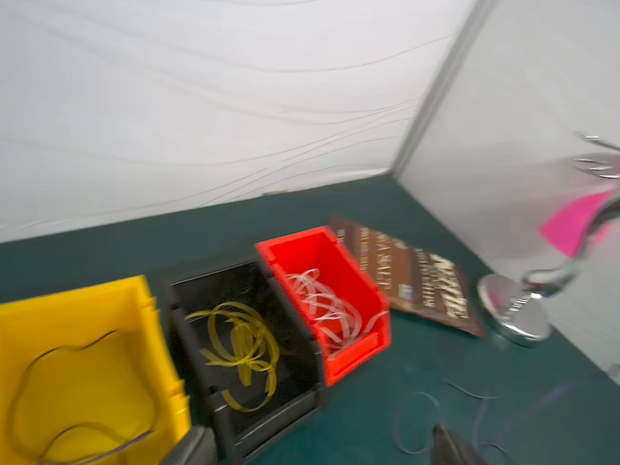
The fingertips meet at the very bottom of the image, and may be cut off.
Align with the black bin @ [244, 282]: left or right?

The black bin @ [244, 282] is positioned to the gripper's left.

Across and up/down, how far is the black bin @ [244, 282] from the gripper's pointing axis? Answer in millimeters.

To center the black bin @ [244, 282] on the tool axis, the gripper moves 99 mm to the left and 111 mm down.

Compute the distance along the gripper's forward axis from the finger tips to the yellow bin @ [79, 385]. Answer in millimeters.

Only counting the approach direction, the yellow bin @ [79, 385] is forward of the fingertip plane by 167 mm.

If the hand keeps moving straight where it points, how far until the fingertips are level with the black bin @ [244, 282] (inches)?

Depth-wise, along the approach, the black bin @ [244, 282] lies in front of the fingers by 11.4 in.

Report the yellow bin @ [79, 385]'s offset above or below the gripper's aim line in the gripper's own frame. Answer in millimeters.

The gripper's vertical error to the yellow bin @ [79, 385], expressed in its own frame, is 150 mm down.

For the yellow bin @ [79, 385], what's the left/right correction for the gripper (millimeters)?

The side offset from the fingertips to the yellow bin @ [79, 385] works out to 237 mm to the left.

